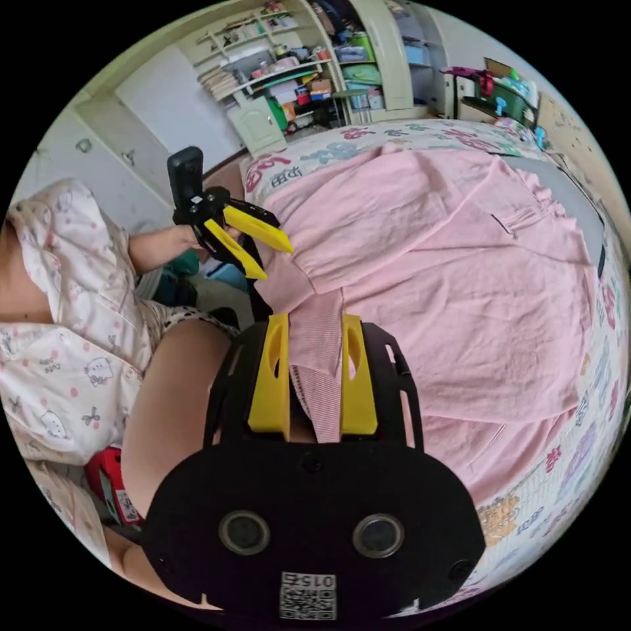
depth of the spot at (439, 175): 9.3 in
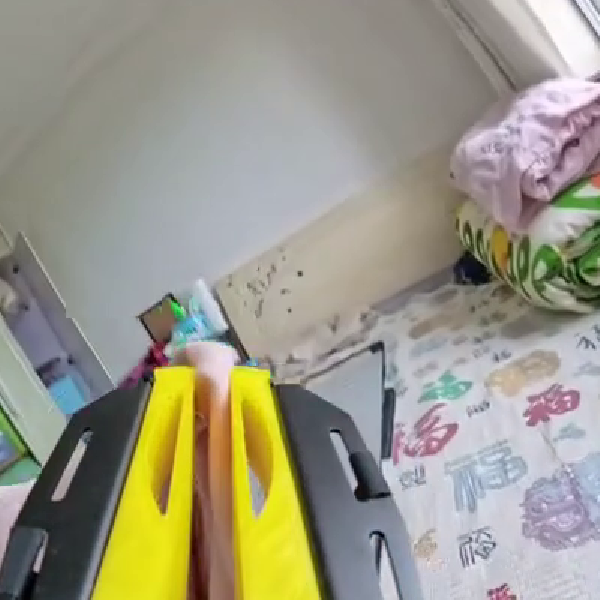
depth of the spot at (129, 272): 113.8 in
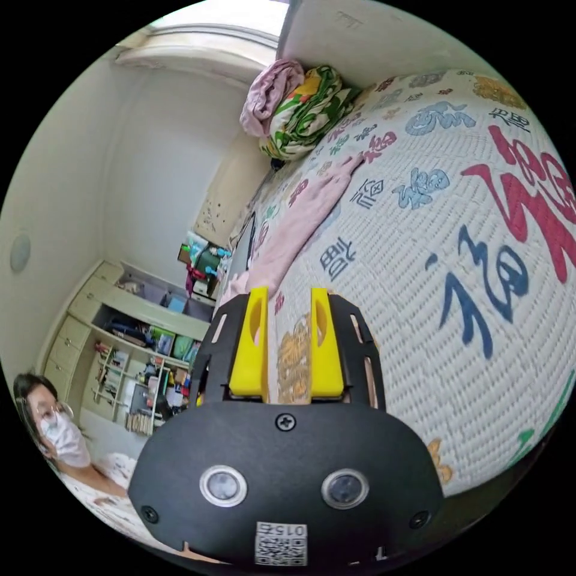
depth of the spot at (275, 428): 1.7 in
